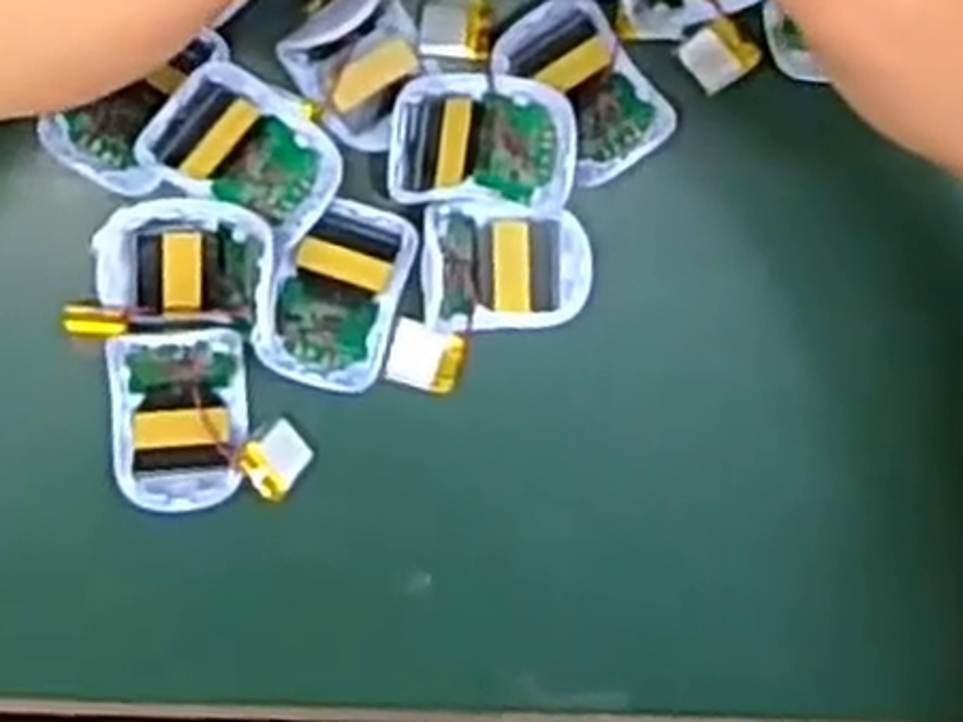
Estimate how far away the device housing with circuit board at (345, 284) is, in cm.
35.6
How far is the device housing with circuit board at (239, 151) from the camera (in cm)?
35.2
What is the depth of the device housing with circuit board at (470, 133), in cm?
36.1
